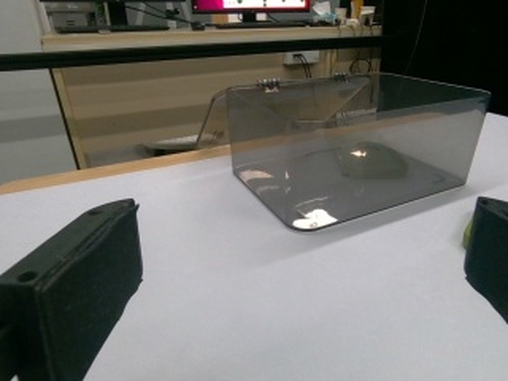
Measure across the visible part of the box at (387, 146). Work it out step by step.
Real size ≈ 25.3 cm
Edges: (232, 160), (476, 139)
Apparent size = √((476 − 232)² + (160 − 139)²) = 245 px
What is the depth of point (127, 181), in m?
0.40
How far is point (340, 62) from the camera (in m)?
1.67
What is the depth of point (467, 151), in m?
0.35
